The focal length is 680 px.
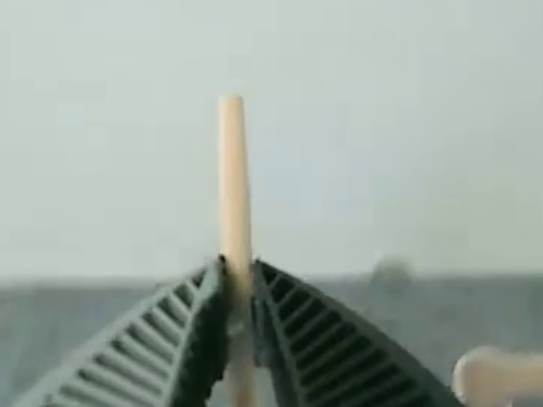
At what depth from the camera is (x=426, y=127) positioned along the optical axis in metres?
0.524

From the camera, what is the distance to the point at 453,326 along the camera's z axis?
0.539 metres

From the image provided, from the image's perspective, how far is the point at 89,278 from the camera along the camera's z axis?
0.618 meters

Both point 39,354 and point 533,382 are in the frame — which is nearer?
point 533,382

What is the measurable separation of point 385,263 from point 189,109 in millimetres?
218

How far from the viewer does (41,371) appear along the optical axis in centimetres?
53.0

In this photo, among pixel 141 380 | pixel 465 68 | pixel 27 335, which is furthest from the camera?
pixel 27 335

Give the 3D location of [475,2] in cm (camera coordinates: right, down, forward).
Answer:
(14.3, -14.1, 46.5)

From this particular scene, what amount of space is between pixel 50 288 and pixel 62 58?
20.3 centimetres

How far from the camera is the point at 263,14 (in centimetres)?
49.2

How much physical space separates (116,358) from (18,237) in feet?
1.865

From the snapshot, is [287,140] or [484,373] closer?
[484,373]

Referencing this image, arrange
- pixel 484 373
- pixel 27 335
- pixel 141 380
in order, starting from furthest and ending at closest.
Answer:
1. pixel 27 335
2. pixel 484 373
3. pixel 141 380

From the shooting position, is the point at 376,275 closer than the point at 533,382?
No

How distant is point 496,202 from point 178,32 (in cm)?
28.9

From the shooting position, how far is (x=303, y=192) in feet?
1.873

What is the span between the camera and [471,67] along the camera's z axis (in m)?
0.492

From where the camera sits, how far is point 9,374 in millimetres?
531

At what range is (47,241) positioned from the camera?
626 mm

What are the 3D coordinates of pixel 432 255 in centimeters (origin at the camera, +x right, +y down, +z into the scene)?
(14.0, 4.5, 59.1)

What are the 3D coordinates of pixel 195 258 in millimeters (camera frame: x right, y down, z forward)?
(-68, 49, 622)

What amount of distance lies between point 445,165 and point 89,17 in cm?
29.9

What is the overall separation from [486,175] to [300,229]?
0.162m
